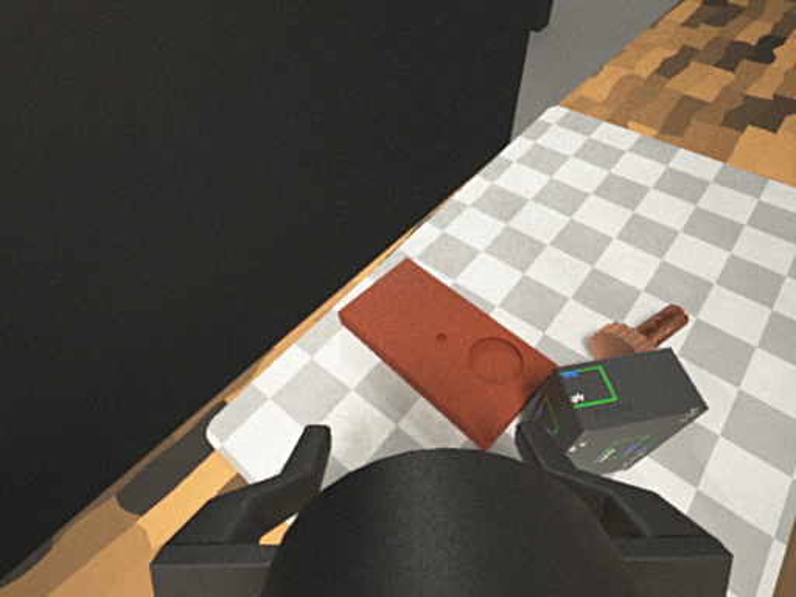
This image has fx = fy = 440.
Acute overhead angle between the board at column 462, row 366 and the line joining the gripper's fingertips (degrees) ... 46
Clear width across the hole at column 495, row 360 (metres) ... 0.033
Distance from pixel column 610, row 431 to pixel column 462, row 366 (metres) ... 0.102
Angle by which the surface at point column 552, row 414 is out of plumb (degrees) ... 0
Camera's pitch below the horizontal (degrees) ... 54
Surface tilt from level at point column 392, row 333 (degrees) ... 0
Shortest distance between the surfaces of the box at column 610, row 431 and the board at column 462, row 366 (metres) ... 0.008
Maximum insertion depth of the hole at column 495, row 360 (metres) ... 0.004
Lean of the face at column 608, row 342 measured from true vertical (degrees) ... 1
